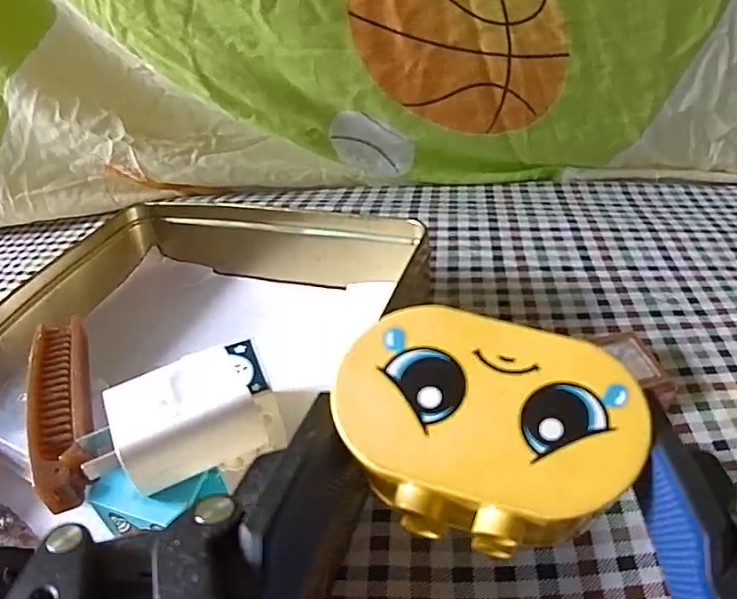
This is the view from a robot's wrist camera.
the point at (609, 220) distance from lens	35.1 cm.
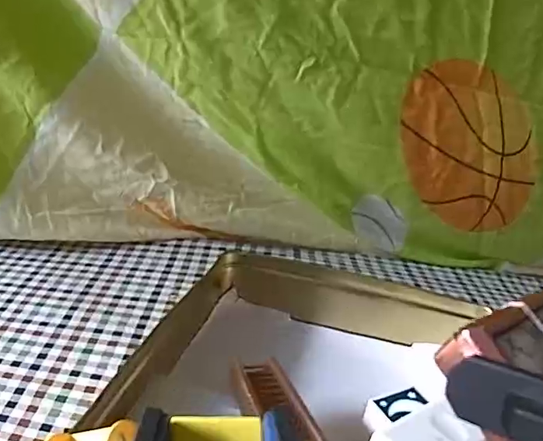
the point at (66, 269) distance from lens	38.3 cm.
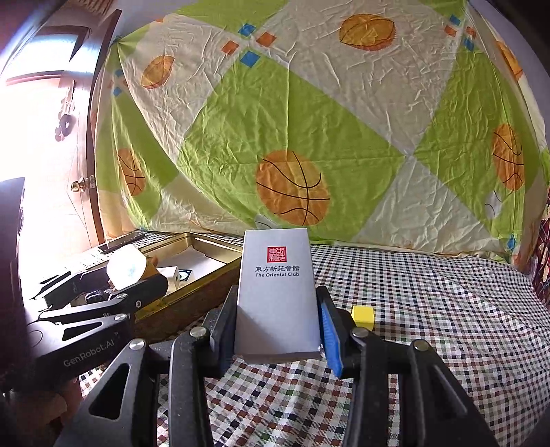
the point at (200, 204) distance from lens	52.4 cm.
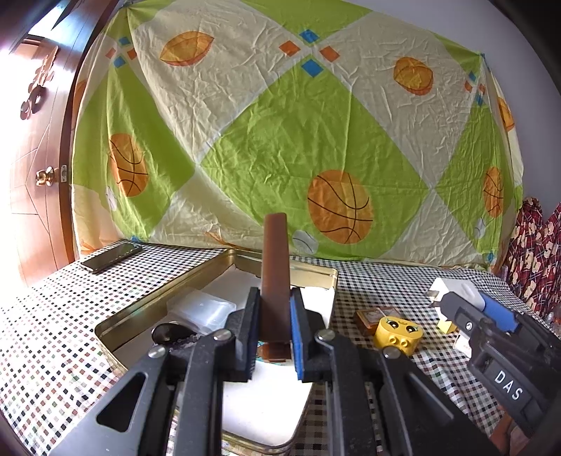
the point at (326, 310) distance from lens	28.8 cm.
